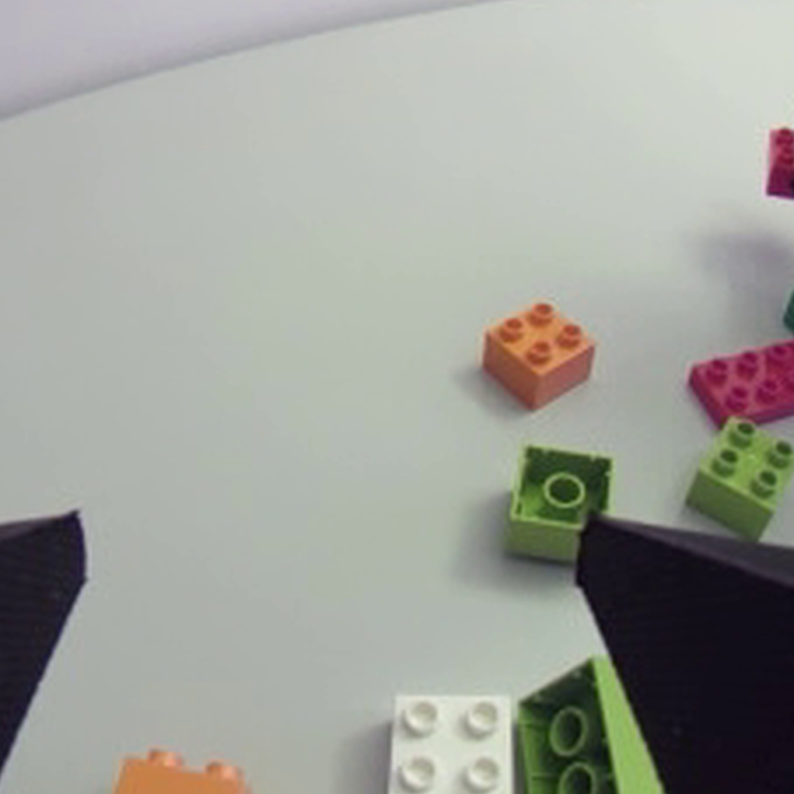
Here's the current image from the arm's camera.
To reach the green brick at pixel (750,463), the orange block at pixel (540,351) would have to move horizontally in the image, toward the right.
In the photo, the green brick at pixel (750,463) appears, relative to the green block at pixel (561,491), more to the right.
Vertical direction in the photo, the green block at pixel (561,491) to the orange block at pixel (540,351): up.
